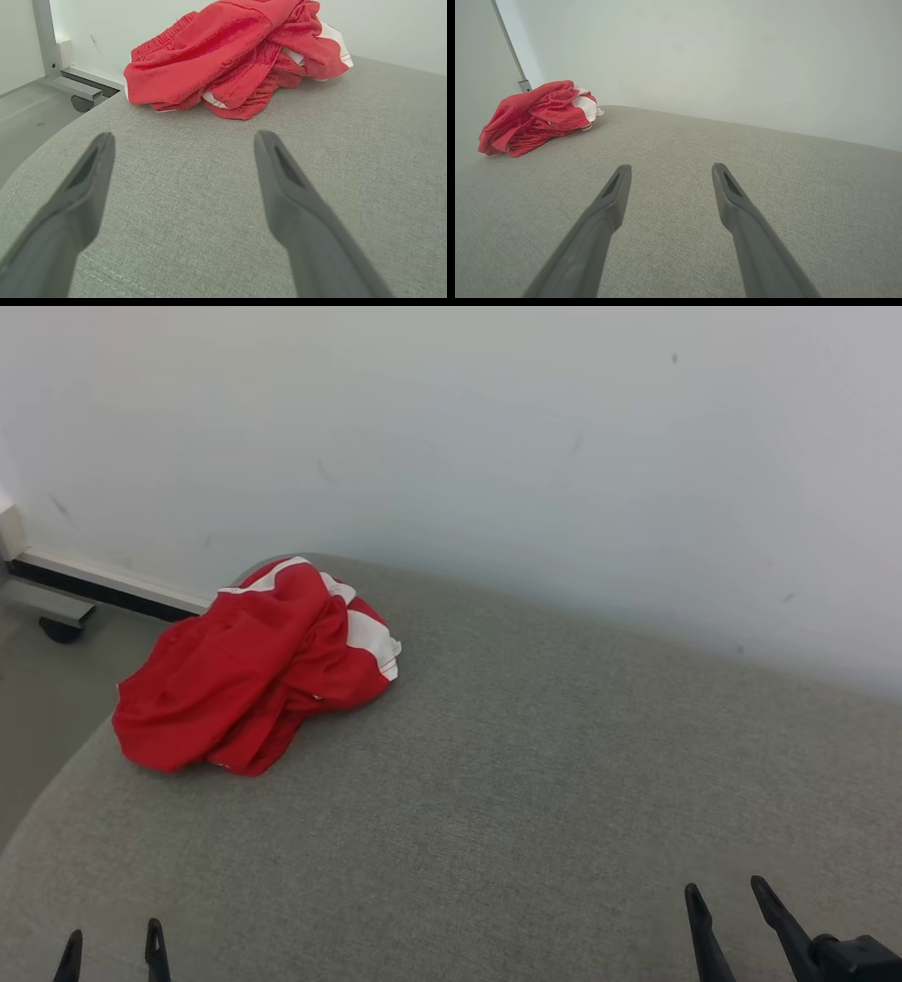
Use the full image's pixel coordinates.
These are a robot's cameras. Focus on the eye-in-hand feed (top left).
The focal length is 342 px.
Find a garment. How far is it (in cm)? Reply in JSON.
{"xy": [236, 50], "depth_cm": 31.9}
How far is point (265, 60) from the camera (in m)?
0.348
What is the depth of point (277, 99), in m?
0.382
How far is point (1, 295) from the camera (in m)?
0.060
